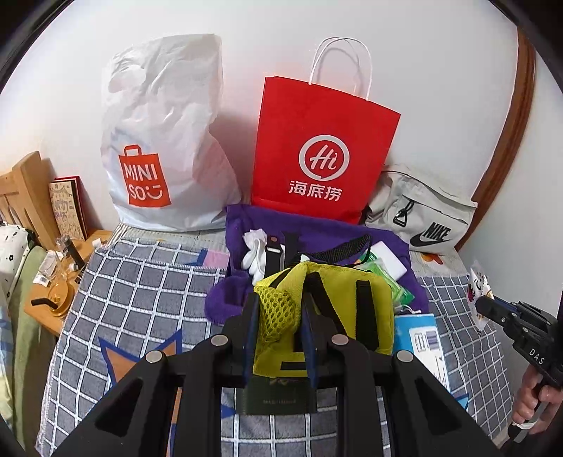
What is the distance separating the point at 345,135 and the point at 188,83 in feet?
0.798

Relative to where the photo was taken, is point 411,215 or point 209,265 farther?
point 411,215

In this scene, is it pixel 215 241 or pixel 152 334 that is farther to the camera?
pixel 215 241

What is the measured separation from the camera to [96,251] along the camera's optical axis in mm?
280

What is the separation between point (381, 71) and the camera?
30.0 cm

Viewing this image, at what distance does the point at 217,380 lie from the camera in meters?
0.061

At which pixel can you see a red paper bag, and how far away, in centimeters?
(320, 155), 32.8 centimeters

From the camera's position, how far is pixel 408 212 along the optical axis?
402 mm

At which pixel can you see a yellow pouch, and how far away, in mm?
[338, 309], 136 mm

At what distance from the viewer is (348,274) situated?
144 mm

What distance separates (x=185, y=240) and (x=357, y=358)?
352mm

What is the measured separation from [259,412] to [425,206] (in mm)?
473

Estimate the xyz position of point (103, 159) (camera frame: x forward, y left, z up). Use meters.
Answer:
(0.258, 0.298, 0.146)

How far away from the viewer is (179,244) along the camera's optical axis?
13.66 inches

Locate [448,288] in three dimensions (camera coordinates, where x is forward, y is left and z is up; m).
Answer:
(0.393, -0.410, -0.105)

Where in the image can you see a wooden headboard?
[21,190]

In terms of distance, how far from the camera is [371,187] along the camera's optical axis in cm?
37.1

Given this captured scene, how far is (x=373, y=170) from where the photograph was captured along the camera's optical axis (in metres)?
0.345

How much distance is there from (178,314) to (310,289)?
0.723ft

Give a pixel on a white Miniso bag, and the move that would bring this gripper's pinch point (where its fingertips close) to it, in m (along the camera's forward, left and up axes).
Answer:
[158, 141], offset (0.090, 0.150, 0.165)

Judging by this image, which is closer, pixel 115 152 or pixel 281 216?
pixel 115 152
